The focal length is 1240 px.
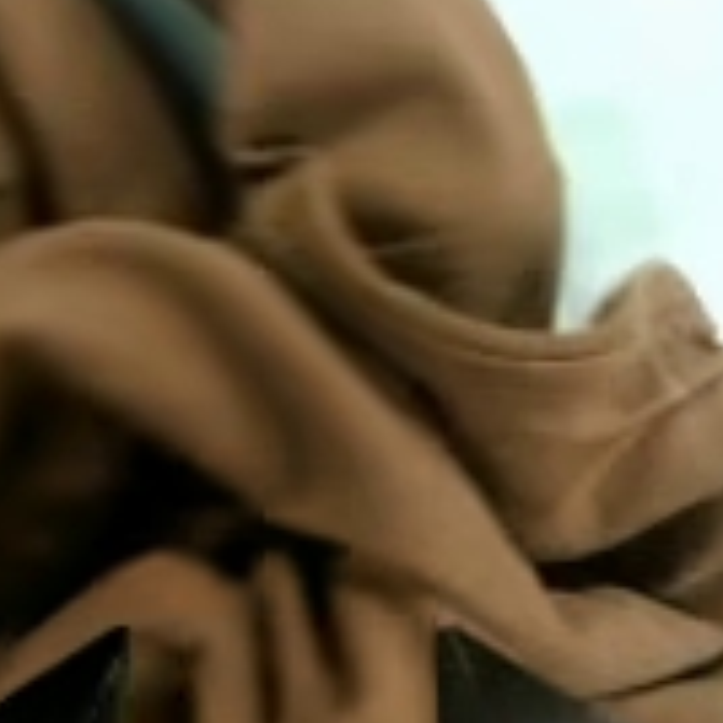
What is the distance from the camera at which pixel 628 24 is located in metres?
0.328

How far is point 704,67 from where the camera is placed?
0.329 metres

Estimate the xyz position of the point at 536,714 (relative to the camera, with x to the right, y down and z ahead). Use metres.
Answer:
(0.022, 0.045, 0.158)

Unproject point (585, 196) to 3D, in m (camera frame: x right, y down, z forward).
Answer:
(0.056, -0.041, 0.317)

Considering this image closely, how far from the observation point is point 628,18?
328mm

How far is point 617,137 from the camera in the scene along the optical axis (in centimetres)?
32.1

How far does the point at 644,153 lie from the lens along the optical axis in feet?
1.056

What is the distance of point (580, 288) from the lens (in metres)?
0.312

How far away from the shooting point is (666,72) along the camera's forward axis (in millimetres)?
327

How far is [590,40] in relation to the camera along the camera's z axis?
12.79 inches

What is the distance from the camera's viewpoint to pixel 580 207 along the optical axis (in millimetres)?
316
